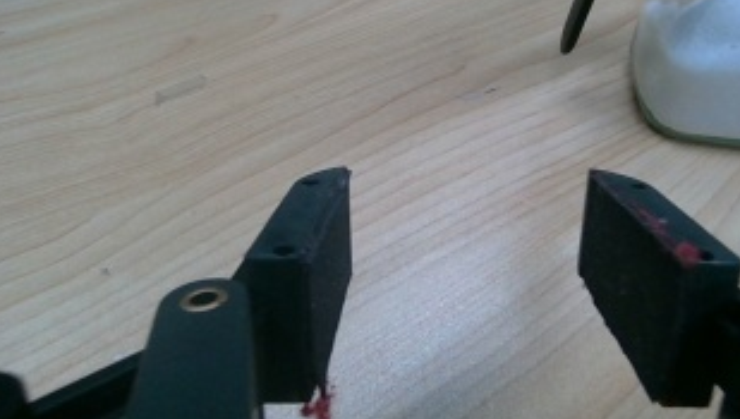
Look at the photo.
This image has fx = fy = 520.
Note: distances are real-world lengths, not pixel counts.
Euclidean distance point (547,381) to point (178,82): 188 mm
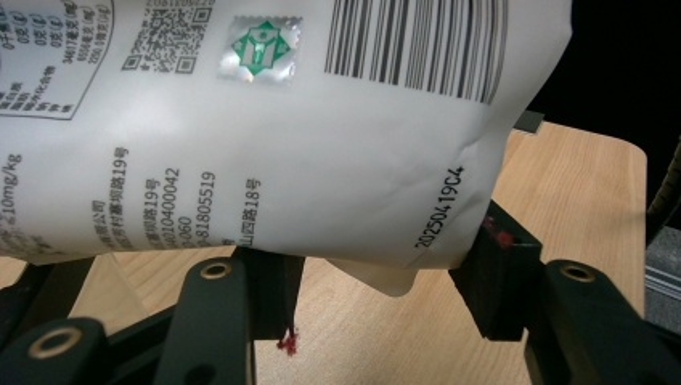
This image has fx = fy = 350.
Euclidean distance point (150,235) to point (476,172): 55 mm
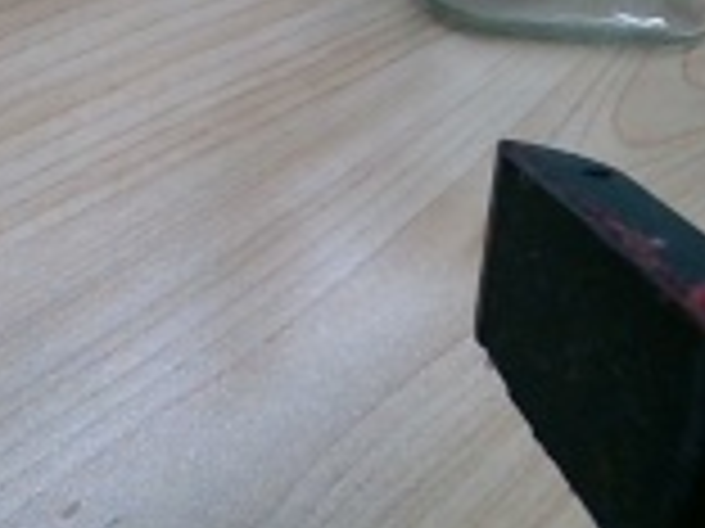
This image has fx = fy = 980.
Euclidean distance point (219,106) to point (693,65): 109 mm
